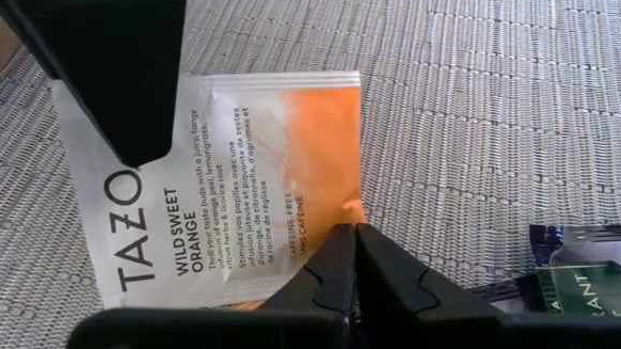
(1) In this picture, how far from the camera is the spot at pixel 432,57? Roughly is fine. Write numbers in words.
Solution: two hundred thirty millimetres
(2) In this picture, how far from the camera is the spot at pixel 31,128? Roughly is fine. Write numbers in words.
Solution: two hundred twelve millimetres
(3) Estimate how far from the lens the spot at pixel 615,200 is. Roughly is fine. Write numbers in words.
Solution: one hundred eighty-three millimetres
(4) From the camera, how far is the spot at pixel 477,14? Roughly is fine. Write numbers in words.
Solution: two hundred forty-three millimetres
